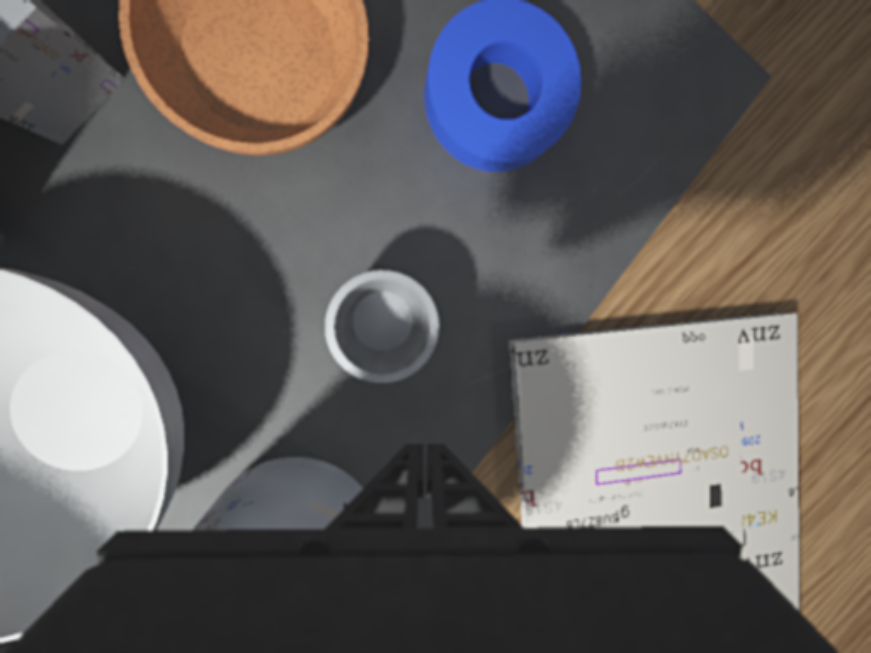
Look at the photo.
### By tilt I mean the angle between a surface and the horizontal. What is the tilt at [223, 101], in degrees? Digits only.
0

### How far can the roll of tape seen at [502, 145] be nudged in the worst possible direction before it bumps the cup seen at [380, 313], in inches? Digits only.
2.4

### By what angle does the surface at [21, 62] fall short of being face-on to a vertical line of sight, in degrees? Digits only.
90

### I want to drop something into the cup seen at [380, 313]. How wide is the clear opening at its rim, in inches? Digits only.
1.5

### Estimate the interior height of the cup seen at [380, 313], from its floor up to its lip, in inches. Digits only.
1.2

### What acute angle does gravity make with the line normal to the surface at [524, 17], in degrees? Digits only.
0

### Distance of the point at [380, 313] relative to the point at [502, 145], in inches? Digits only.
3.6

